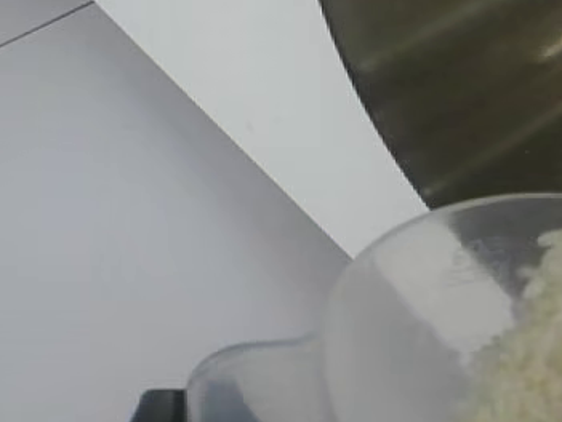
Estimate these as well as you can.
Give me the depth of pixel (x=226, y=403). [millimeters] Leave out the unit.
112

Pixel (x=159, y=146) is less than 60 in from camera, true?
yes

